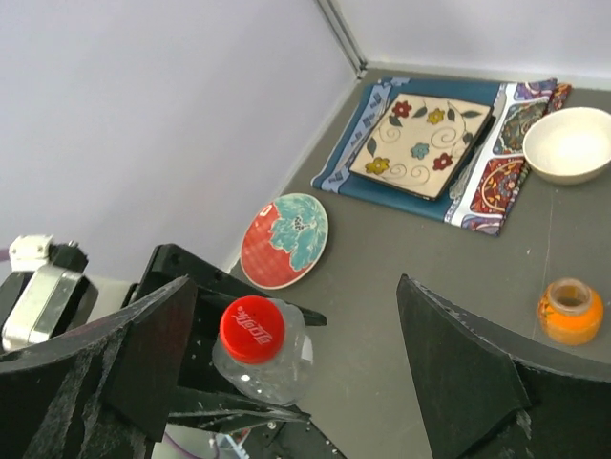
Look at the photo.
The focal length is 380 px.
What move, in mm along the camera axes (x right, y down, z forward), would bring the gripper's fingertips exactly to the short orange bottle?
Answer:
288, 64, 249
